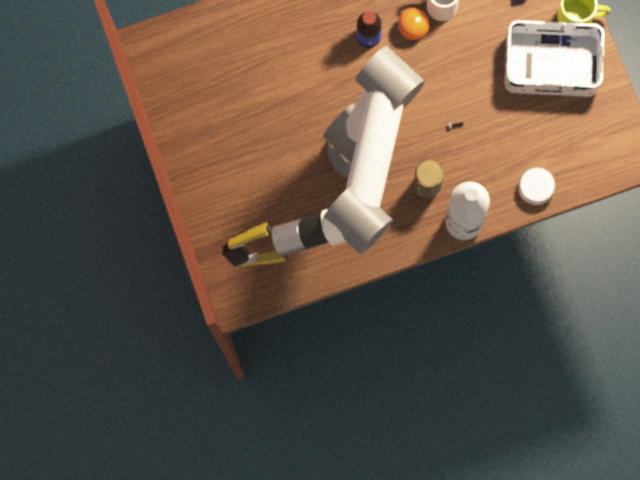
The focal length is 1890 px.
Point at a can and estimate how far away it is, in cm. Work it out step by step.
Location: (536, 186)
Edge pixels: (536, 167), (536, 204)
Apparent size = 204 - 167 = 37 px
Actual size: about 8.8 cm
Distance from the camera = focal length * actual size / apparent size = 1890 * 8.8 / 37 = 449.5 cm
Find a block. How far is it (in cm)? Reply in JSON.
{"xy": [235, 254], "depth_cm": 422.3}
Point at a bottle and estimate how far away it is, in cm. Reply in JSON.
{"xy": [369, 29], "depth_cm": 442.3}
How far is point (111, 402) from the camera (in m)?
5.237
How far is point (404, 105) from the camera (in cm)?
417.4
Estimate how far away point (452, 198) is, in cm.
422.1
